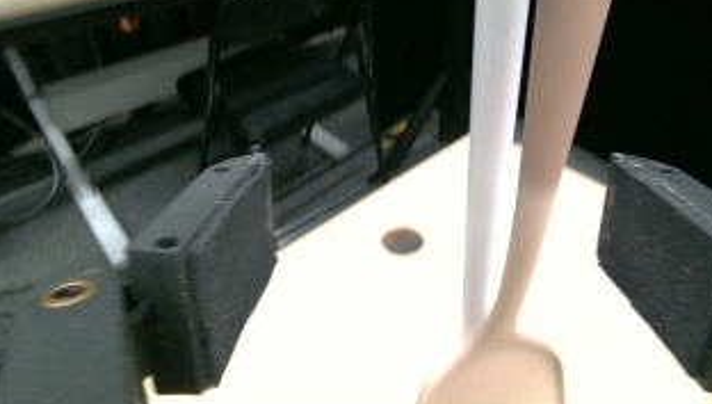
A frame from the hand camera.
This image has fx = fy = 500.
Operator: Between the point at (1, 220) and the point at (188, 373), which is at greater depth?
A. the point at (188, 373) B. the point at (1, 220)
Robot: B
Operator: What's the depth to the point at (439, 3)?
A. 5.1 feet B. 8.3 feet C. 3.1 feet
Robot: A
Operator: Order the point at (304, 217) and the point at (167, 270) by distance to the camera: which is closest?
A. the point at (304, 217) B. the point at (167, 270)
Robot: B
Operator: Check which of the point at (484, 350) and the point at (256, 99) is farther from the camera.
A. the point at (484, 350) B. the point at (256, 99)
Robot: B
